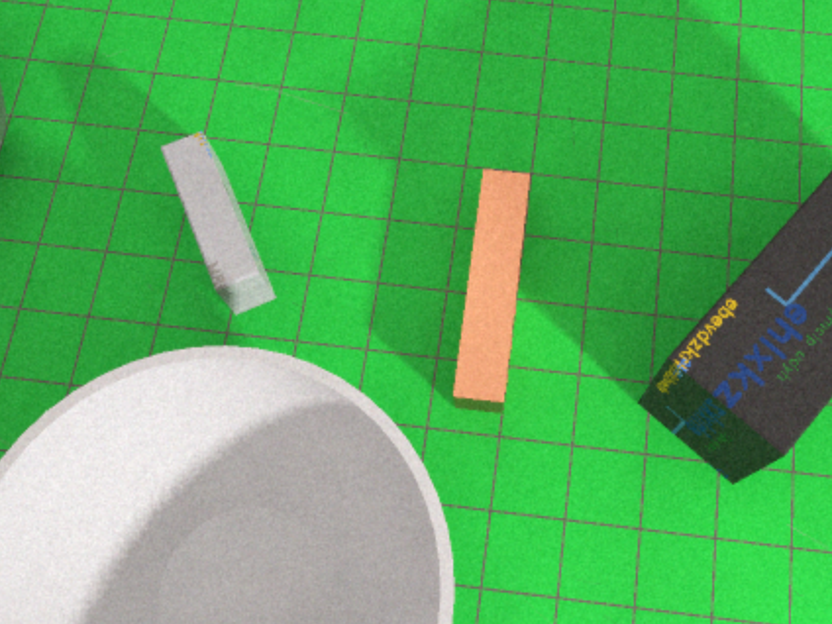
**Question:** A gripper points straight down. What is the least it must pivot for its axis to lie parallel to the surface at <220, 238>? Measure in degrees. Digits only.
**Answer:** 90

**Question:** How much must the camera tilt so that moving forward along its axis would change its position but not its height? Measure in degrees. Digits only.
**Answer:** 71

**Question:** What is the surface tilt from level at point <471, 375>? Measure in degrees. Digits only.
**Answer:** 0

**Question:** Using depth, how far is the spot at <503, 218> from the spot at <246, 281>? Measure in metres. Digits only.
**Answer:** 0.09

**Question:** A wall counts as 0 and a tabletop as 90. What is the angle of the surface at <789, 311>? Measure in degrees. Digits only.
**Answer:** 90

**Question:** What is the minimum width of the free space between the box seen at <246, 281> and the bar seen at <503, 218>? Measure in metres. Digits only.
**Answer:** 0.07

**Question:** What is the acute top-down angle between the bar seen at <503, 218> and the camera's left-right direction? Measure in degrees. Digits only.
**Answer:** 82

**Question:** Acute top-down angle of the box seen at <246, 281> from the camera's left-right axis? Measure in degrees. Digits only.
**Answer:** 67

